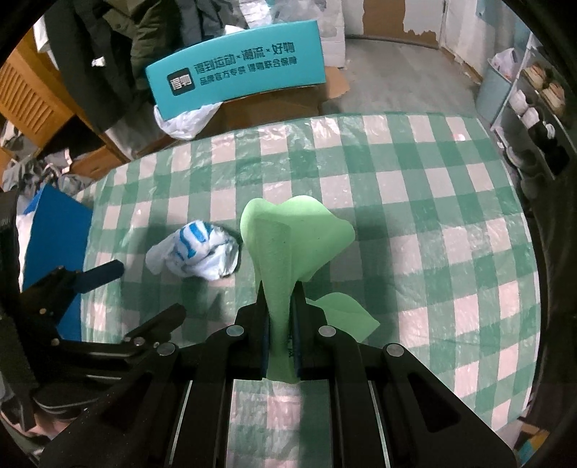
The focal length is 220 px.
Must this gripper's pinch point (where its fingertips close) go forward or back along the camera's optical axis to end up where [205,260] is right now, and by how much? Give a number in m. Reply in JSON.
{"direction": "forward", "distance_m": 0.057}

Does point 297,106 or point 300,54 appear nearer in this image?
point 300,54

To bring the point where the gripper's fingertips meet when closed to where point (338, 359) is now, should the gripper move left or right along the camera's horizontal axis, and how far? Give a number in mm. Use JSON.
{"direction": "right", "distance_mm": 18}

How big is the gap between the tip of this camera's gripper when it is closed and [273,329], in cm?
3.5

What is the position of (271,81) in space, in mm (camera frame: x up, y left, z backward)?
(283, 16, -345)

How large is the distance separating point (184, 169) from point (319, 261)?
0.680 ft

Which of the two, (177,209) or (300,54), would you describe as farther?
(300,54)

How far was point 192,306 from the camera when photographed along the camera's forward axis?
0.205 m

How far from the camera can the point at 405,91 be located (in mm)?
708

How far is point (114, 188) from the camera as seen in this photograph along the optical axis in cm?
26.2

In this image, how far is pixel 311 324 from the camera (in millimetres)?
85

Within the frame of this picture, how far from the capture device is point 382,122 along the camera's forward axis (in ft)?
0.693

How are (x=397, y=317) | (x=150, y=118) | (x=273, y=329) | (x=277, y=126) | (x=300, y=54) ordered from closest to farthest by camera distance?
1. (x=273, y=329)
2. (x=397, y=317)
3. (x=277, y=126)
4. (x=300, y=54)
5. (x=150, y=118)

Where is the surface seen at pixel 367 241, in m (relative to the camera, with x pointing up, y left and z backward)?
(-0.008, -0.082, -0.195)

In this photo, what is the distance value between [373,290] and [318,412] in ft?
0.398

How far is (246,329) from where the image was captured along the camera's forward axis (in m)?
0.082

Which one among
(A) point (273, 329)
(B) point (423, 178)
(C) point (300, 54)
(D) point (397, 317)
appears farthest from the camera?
(C) point (300, 54)

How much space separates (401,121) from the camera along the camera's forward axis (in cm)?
20.7

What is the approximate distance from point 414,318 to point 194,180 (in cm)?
27.4

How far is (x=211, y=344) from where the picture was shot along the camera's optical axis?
70mm

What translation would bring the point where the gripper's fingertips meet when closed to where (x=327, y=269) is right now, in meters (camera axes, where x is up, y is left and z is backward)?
(0.003, -0.043, -0.066)

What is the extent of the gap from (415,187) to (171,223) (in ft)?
0.893

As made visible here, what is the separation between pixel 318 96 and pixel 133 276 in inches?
18.68

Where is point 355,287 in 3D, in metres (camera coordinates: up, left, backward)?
(-0.049, -0.067, -0.185)

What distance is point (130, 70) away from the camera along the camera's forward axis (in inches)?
13.29

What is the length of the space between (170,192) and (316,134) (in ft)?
0.610

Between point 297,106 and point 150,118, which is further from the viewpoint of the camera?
point 150,118
